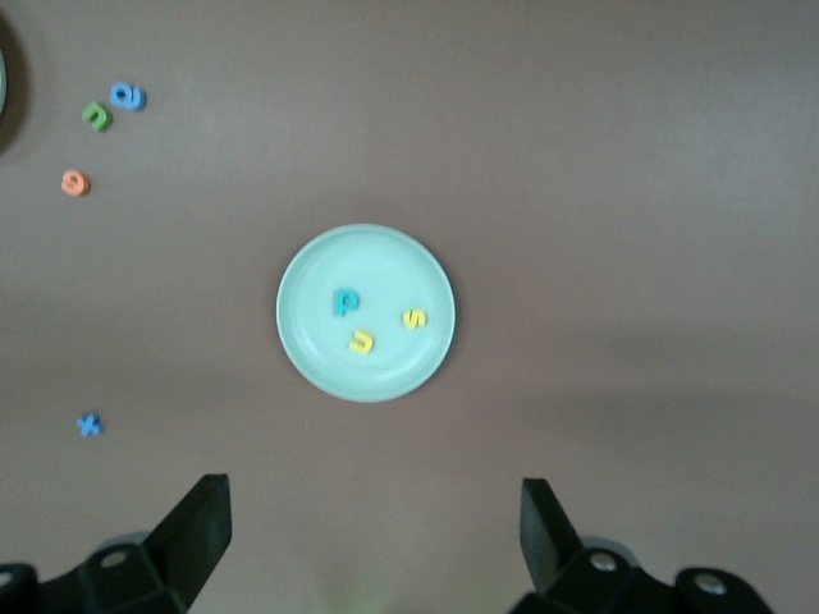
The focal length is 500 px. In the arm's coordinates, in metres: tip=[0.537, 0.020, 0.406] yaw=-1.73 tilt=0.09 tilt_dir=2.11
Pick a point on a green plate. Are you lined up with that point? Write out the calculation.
Green plate: at (365, 278)
Spot straight below the gripper: (423, 300)
Offset right in the image ~ -0.065 m
Offset up in the image ~ 0.026 m
Image right, in the arm's axes = (cos(yaw), sin(yaw)) = (cos(-1.73), sin(-1.73)) = (-0.159, -0.987)
Image up, in the arm's axes = (-sin(yaw), cos(yaw)) = (0.987, -0.159)
Move = offset right * image right + offset up * image up = -0.065 * (-0.159, -0.987) + 0.026 * (0.987, -0.159) = (0.036, 0.060) m
New position = tip + move = (0.537, 0.020) + (0.036, 0.060) = (0.573, 0.080) m
Distance to move = sqrt(0.036**2 + 0.060**2) = 0.070 m
Lined up (within 0.02 m)? 0.070 >= 0.02, so no
